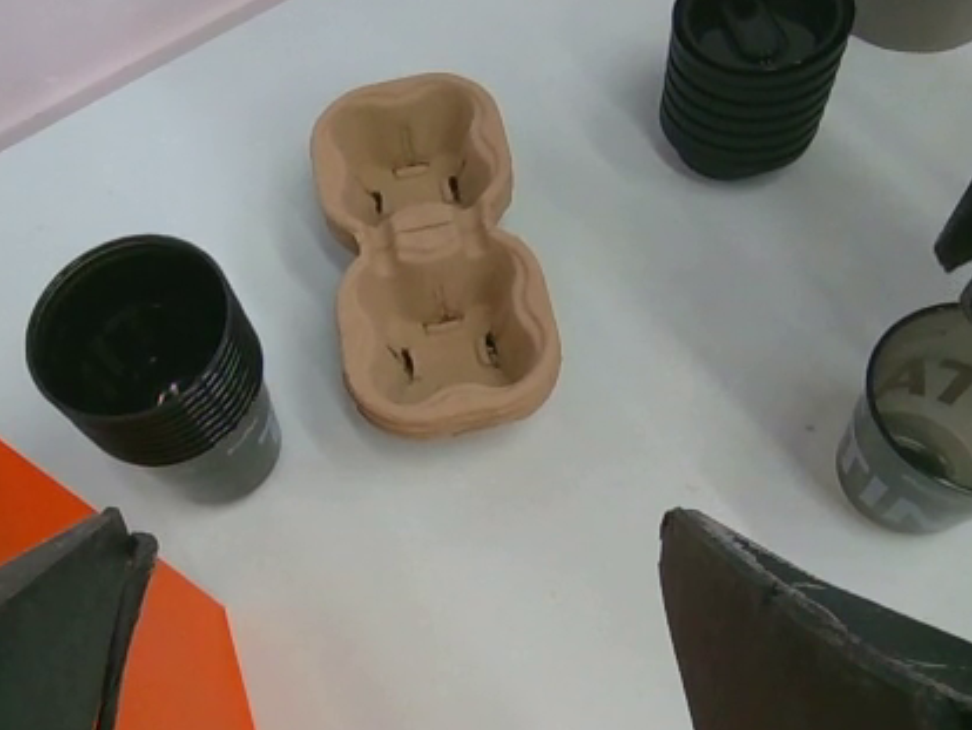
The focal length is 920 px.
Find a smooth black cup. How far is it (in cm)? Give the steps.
Location: (144, 348)
Edge pixels: (63, 268), (274, 462)
Apparent size = √((274 - 63)² + (462 - 268)²) = 287 px
Actual size ≈ 13.9 cm
Depth = focal length · actual size / apparent size = 920 · 13.9 / 287 = 44.6 cm
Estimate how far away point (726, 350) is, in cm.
49.1
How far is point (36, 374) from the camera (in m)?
0.369
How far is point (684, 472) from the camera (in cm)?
46.5
